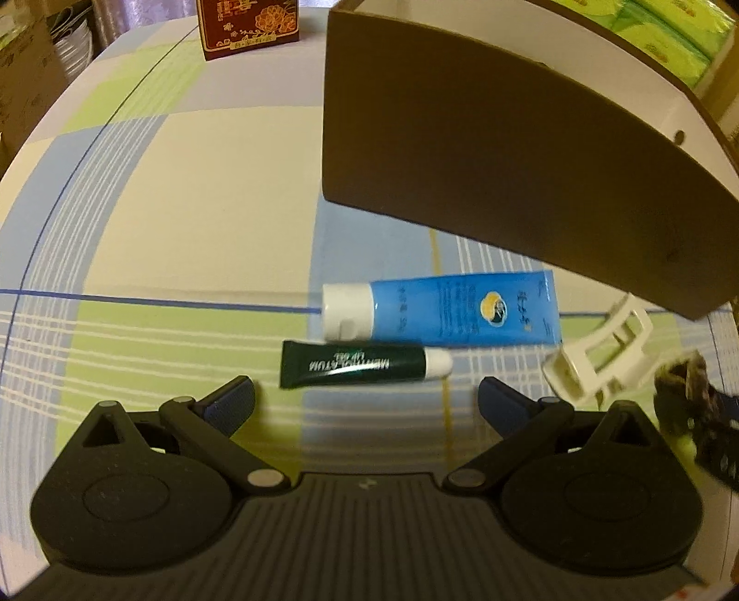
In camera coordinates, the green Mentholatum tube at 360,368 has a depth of 16cm.
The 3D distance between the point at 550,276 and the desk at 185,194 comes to 24cm.
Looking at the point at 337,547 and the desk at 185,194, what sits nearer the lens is the point at 337,547.
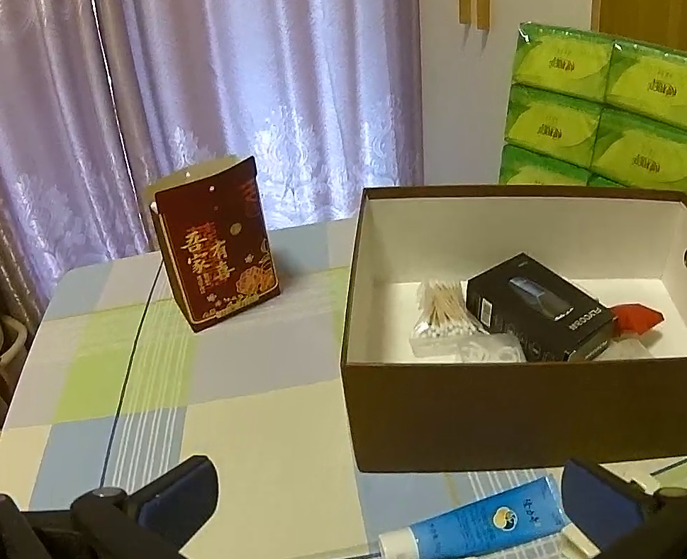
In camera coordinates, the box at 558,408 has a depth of 32cm.
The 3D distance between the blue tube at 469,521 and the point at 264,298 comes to 33cm.
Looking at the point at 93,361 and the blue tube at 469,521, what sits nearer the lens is the blue tube at 469,521.
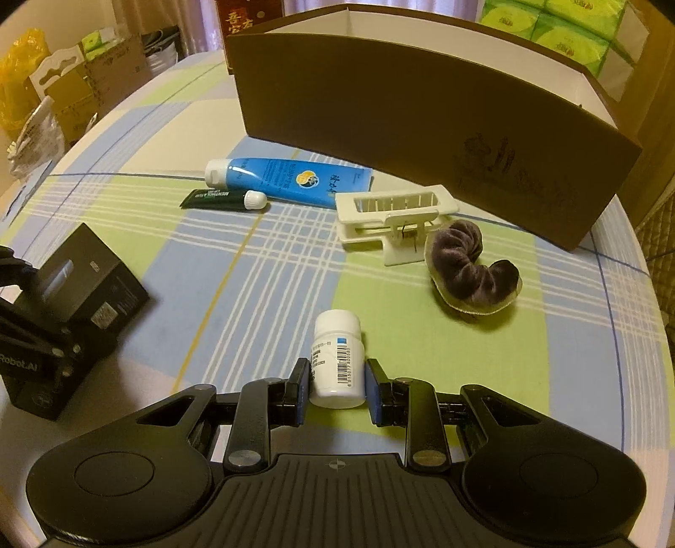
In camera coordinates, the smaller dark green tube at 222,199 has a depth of 24cm.
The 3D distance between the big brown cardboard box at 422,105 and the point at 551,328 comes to 18cm.
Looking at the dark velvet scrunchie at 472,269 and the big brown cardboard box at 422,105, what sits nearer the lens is the dark velvet scrunchie.
